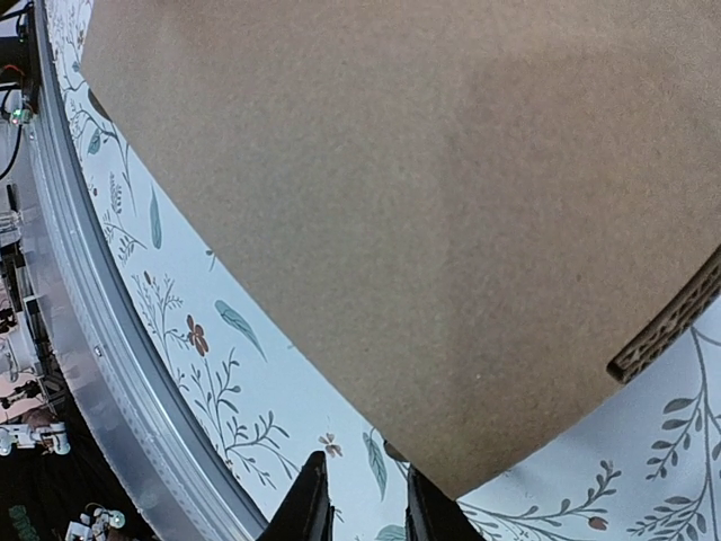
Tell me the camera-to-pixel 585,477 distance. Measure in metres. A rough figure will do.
0.08 m
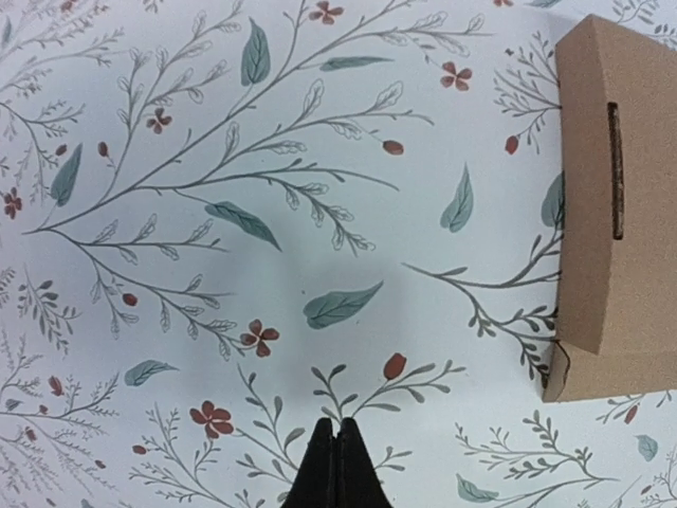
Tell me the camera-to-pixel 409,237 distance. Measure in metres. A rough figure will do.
0.13 m
